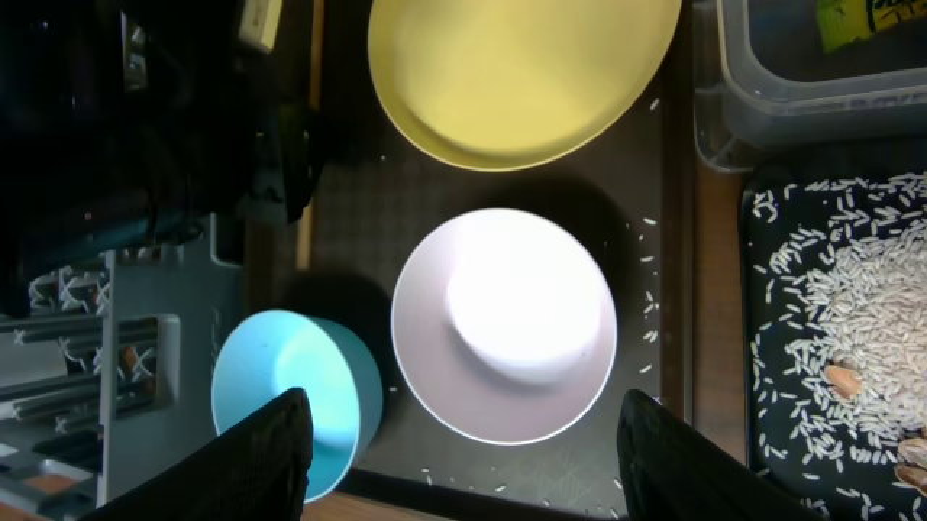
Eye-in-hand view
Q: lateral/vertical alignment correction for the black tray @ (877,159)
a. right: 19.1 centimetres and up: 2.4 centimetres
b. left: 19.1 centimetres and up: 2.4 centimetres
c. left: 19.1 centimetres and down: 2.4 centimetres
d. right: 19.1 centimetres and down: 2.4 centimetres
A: a
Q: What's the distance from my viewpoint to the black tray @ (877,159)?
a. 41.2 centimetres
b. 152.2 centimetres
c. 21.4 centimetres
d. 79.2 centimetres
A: c
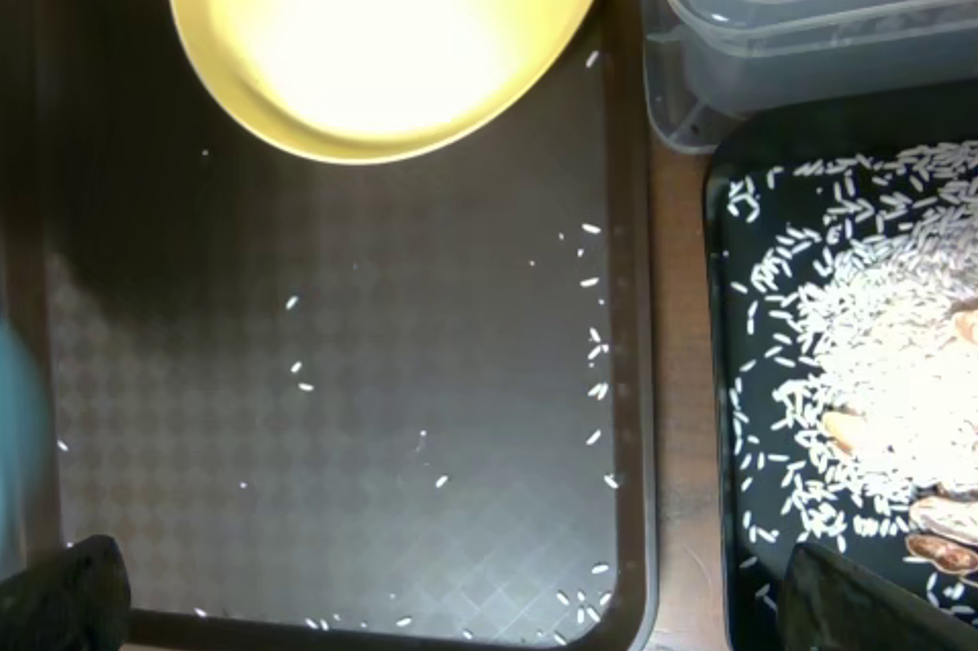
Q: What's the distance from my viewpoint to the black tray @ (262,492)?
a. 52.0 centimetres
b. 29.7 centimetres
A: b
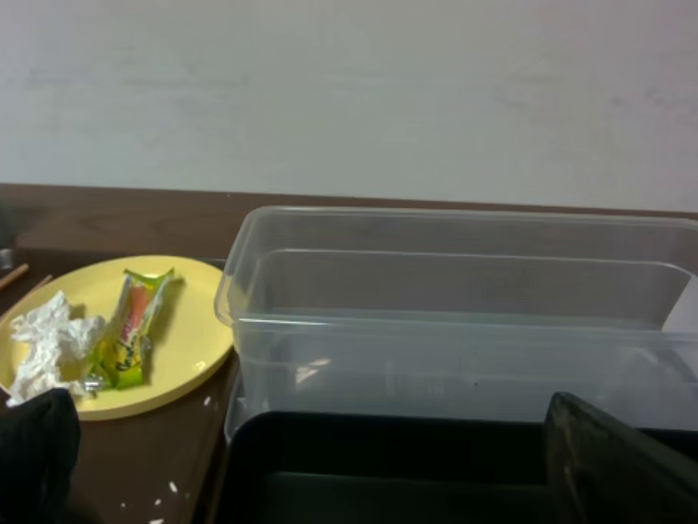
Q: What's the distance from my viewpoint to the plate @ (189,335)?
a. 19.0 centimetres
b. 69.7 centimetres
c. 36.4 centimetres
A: c
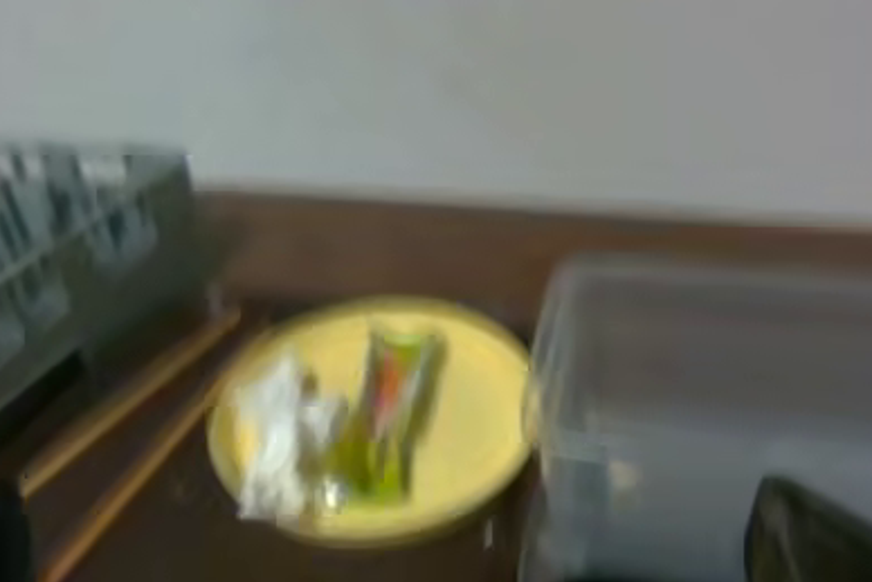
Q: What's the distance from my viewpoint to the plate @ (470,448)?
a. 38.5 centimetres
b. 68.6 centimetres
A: a
